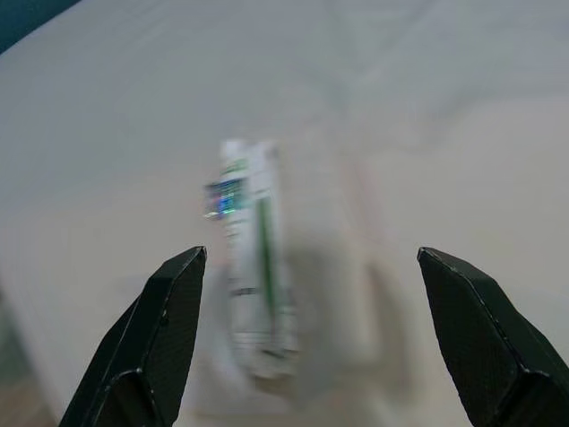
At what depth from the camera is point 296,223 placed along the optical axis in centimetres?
19.0

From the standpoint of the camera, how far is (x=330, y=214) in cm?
19.3

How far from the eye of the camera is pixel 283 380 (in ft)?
0.482

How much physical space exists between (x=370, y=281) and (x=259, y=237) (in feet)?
0.194

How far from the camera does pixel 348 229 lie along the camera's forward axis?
0.609 feet

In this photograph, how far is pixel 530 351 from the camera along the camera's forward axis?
0.222ft

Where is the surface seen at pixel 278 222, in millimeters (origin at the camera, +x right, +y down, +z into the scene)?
(-3, 5, 191)

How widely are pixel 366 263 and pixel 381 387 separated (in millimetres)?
54

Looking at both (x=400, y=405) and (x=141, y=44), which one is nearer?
(x=400, y=405)

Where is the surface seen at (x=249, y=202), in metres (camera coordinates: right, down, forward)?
(-0.019, -0.006, 0.202)

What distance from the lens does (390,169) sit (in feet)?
0.683

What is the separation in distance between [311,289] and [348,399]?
4.7 centimetres

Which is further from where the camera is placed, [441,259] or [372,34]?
[372,34]

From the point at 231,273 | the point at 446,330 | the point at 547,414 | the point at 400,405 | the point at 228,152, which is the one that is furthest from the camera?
the point at 228,152

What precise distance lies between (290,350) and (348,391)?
0.027 m

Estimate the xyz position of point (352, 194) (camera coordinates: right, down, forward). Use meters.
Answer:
(0.037, -0.011, 0.200)

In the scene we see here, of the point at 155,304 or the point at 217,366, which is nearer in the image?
the point at 155,304

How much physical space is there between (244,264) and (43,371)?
111mm

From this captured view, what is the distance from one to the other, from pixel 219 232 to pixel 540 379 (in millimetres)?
153

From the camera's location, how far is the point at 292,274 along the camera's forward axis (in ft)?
0.563

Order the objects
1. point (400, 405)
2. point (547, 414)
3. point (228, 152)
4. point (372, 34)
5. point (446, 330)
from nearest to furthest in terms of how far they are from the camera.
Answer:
point (547, 414) → point (446, 330) → point (400, 405) → point (228, 152) → point (372, 34)

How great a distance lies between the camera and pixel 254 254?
181 millimetres

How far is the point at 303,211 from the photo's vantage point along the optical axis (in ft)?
0.641
